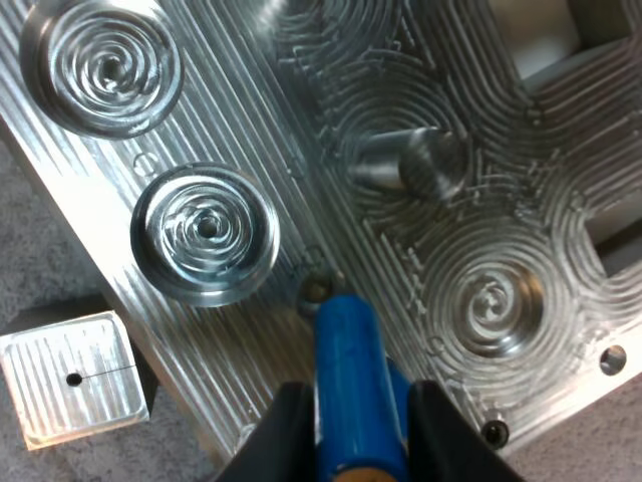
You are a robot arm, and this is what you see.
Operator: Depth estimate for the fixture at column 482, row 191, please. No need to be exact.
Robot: 19 cm
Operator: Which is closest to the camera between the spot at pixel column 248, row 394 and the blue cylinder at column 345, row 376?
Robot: the blue cylinder at column 345, row 376
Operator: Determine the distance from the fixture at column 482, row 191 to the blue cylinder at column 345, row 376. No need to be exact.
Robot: 9 cm
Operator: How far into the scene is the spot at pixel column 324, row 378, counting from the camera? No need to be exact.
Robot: 12 cm
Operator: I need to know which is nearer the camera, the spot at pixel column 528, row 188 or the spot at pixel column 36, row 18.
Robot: the spot at pixel column 36, row 18
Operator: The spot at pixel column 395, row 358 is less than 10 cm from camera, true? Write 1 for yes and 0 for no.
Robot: 0
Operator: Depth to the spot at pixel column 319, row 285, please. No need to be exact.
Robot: 18 cm
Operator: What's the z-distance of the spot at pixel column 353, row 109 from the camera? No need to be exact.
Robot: 17 cm
